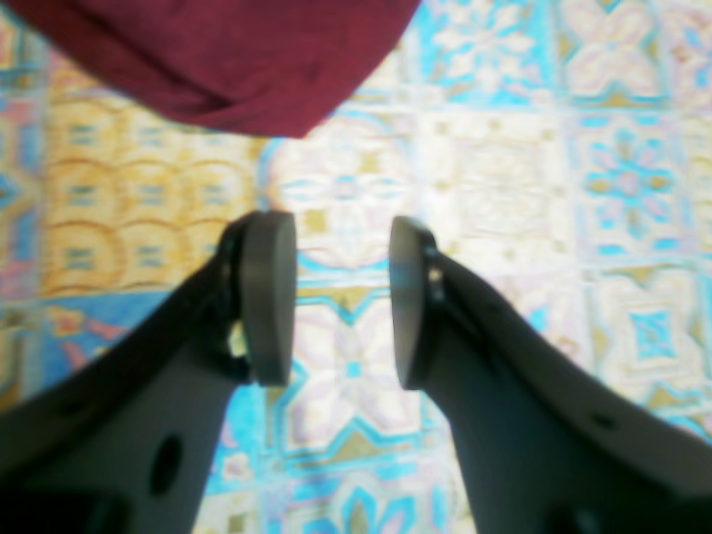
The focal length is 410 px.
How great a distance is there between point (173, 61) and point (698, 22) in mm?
347

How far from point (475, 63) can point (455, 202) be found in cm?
8.5

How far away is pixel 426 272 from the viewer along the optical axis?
0.292 ft

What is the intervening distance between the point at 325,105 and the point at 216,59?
5.5 cm

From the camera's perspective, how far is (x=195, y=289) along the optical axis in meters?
0.08

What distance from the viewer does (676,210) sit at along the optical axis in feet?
0.86

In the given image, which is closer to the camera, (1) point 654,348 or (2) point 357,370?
(2) point 357,370

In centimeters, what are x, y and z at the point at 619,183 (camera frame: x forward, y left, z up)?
(25.2, -15.8, 5.0)

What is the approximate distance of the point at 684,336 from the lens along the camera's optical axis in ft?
0.82

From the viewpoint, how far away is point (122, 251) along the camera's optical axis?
0.17 meters

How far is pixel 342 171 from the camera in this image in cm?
20.6

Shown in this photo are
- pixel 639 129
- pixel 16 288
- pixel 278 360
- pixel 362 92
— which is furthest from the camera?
pixel 639 129

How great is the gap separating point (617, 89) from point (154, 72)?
10.60 inches

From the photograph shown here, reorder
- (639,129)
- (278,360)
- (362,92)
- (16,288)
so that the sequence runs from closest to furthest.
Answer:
(278,360), (16,288), (362,92), (639,129)

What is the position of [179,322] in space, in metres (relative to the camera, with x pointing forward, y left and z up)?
(0.075, 0.033, -0.011)

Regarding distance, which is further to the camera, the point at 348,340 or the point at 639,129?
the point at 639,129

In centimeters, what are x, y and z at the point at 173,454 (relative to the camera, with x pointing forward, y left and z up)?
(7.0, 3.3, -3.3)

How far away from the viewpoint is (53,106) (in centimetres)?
17.2

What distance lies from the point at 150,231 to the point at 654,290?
0.913 ft

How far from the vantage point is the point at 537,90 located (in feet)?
0.81

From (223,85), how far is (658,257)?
26.4cm

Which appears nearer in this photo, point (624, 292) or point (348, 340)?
point (348, 340)

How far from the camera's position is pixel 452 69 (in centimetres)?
23.2
